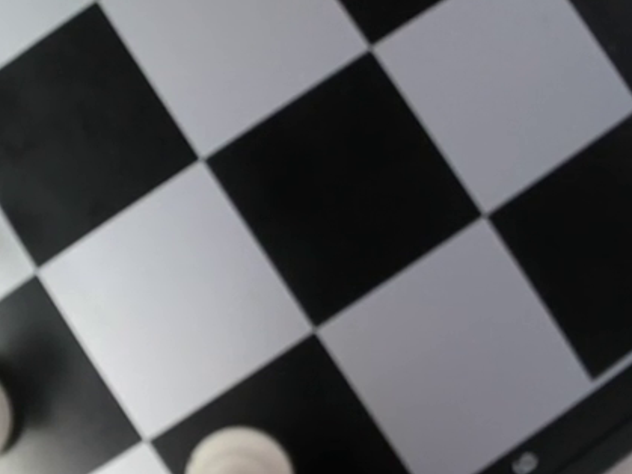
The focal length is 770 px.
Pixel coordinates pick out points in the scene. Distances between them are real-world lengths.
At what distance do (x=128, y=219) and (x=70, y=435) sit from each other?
1.40 inches

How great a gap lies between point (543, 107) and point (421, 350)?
0.04 metres

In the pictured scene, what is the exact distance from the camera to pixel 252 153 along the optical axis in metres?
0.12

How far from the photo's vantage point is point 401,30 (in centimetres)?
11.8

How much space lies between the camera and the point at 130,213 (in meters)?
0.12

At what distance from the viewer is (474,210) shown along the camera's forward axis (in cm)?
11.8

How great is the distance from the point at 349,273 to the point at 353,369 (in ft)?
0.05

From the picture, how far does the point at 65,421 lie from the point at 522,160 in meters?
0.08

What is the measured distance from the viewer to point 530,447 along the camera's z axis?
117mm

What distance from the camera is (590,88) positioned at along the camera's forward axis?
11.8cm

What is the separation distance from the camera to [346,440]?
11.7 cm

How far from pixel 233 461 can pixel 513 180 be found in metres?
0.06

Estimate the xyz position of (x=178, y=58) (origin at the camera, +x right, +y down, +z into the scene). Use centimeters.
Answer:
(-2.1, -2.8, 11.8)

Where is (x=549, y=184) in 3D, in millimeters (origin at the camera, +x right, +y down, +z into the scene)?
(37, -8, 118)

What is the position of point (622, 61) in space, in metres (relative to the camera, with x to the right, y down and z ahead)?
(0.050, -0.028, 0.118)

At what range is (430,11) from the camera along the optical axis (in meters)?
0.12

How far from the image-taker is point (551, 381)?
4.62 inches

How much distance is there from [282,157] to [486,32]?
0.04 m
